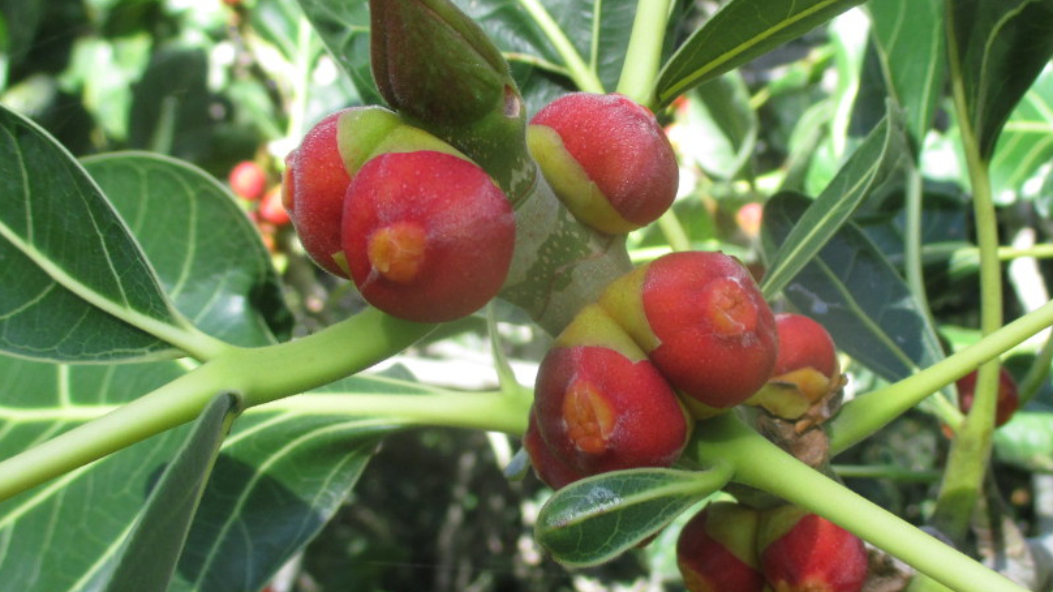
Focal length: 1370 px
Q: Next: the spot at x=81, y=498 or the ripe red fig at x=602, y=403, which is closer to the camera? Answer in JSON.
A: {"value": "ripe red fig at x=602, y=403"}
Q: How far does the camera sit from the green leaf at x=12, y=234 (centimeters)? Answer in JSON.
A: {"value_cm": 15.8}
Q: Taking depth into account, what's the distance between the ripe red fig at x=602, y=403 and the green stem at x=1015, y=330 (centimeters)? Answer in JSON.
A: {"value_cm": 4.9}
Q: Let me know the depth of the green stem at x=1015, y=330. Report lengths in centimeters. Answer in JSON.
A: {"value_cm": 15.2}
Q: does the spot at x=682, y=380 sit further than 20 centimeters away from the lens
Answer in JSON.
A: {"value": false}
